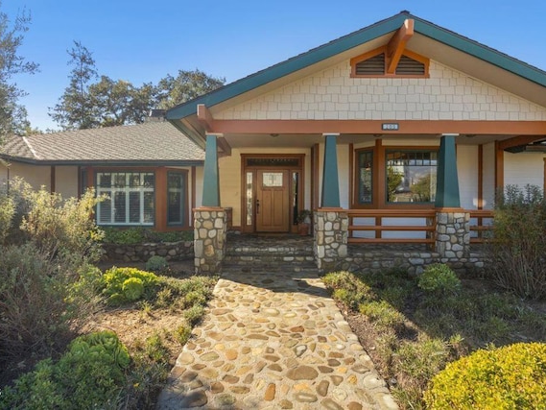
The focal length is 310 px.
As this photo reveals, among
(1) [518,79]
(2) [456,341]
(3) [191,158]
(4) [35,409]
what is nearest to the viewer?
(4) [35,409]

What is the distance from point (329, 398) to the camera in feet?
8.56

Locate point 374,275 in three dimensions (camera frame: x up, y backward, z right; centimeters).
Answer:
(-136, -602, 197)

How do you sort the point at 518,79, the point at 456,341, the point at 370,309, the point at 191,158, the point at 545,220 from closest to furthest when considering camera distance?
the point at 456,341 → the point at 370,309 → the point at 545,220 → the point at 518,79 → the point at 191,158

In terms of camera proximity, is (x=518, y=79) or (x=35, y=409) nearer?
(x=35, y=409)

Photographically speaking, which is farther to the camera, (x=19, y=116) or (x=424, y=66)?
(x=424, y=66)

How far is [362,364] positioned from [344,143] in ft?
22.8

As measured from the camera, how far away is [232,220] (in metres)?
9.98

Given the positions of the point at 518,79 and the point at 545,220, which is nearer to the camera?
the point at 545,220

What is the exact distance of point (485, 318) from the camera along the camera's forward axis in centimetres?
421

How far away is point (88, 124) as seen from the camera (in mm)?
23652

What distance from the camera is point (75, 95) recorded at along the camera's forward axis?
917 inches

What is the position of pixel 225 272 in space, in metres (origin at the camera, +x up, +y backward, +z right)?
(-1.41, -6.42, -0.99)

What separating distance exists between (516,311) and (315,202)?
541 cm

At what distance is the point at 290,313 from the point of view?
171 inches

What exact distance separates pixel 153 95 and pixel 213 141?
22239mm

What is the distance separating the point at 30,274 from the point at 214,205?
3.70m

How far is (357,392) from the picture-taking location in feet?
8.85

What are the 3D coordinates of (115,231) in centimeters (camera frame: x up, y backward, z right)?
(-72, -814, -424)

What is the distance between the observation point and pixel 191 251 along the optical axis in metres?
8.11

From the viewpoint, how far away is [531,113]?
6.65 m

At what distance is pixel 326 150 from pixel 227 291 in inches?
138

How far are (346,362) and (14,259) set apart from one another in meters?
3.51
